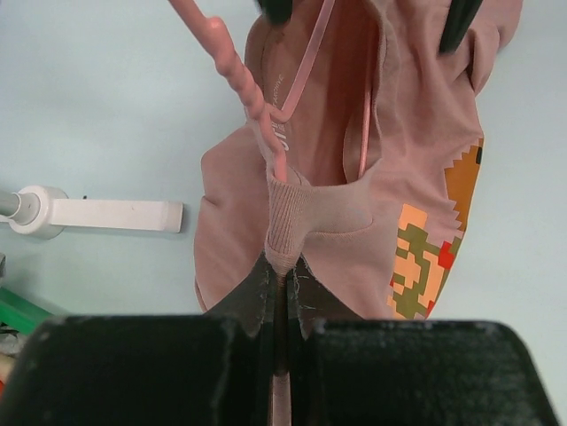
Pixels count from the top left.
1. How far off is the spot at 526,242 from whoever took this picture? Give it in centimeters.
26.9 cm
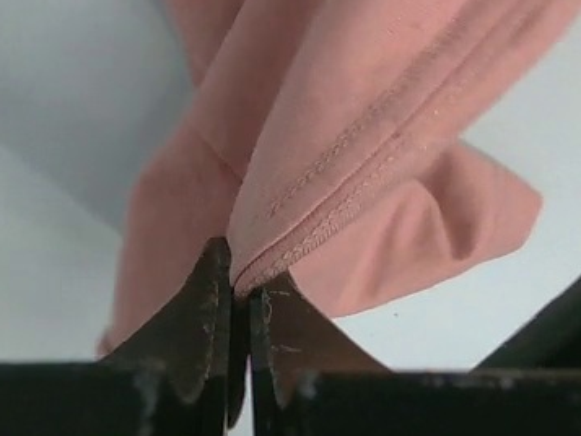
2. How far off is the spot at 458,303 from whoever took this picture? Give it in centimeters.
25.6 cm
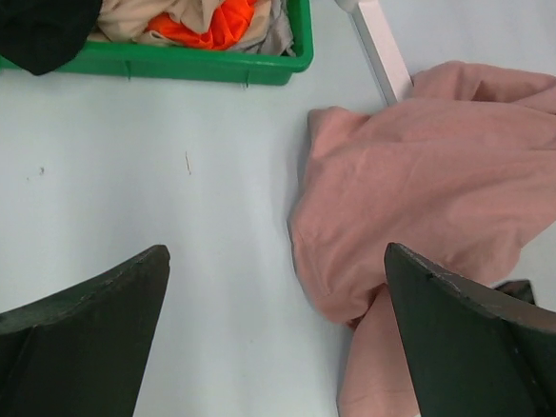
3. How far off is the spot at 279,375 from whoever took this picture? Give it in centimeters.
35.8 cm
